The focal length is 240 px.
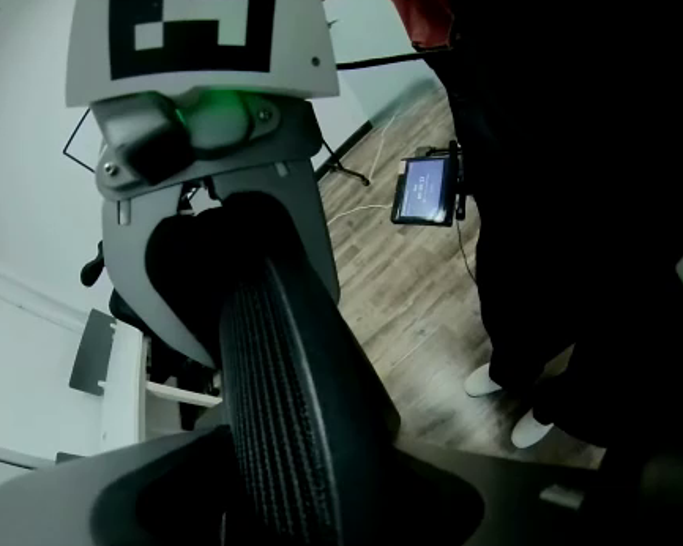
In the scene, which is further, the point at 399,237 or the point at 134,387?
the point at 399,237

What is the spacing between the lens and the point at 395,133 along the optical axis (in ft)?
6.761

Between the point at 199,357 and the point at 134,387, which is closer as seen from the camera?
the point at 199,357

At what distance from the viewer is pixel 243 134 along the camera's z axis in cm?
10.8

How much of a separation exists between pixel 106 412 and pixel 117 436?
37.2 centimetres

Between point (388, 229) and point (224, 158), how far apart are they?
4.972 feet

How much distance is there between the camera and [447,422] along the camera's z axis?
886 mm

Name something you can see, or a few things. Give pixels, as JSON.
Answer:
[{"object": "small lit screen", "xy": [425, 191]}]

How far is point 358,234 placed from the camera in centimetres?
166.8

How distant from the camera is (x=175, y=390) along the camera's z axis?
1.042m

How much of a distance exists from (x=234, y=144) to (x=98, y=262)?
1444 mm

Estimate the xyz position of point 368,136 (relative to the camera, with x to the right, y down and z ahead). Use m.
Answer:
(0.294, -1.312, 2.239)

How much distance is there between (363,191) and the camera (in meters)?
1.870

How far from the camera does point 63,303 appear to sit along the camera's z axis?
1.130 metres

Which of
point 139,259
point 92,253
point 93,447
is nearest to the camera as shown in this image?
point 139,259

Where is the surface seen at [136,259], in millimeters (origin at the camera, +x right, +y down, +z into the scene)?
(-110, -12, 101)

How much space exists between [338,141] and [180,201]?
235.8 centimetres

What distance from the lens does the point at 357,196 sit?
6.176 ft
